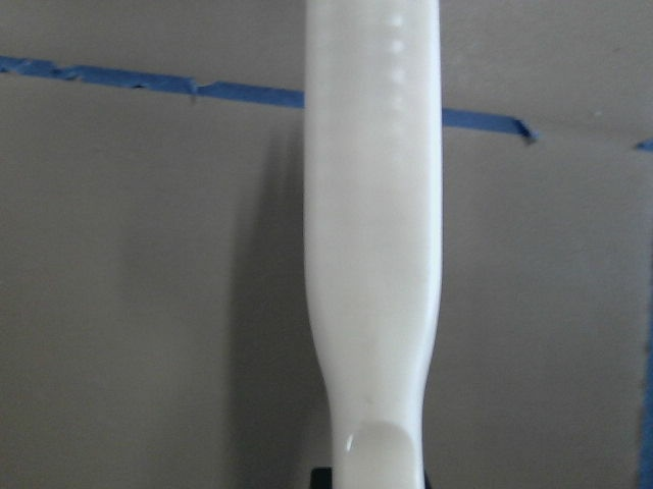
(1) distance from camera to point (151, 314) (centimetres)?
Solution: About 25.6cm
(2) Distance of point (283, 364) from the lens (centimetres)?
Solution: About 25.4cm
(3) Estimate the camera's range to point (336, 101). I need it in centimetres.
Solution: About 14.9cm
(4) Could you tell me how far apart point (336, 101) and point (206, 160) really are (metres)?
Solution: About 0.134m
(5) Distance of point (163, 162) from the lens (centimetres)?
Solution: About 26.3cm
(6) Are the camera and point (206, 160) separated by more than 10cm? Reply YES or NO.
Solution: YES
